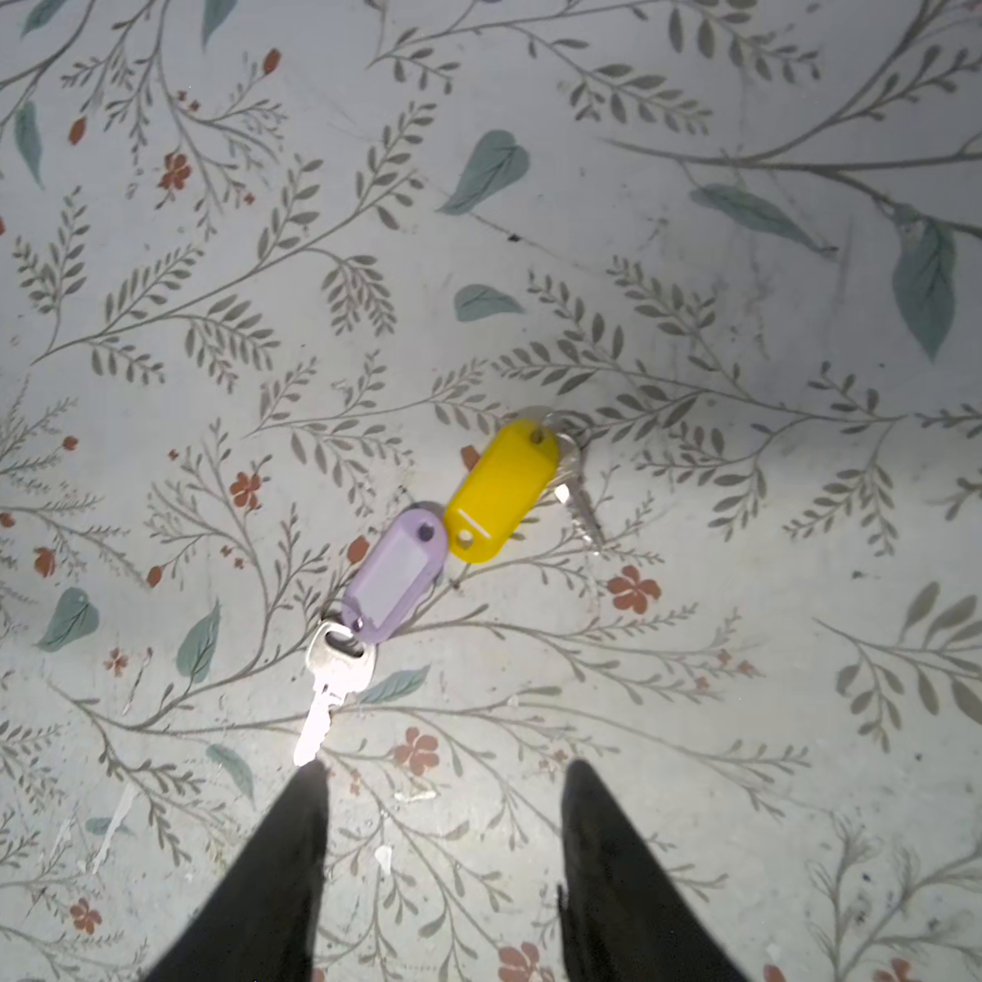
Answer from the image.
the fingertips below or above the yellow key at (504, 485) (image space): below
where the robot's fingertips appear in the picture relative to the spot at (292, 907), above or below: above
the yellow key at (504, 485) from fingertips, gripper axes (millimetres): 16 right / 9 up / 94 forward
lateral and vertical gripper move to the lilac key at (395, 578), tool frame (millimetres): 20 left / 22 down
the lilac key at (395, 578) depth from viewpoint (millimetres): 186
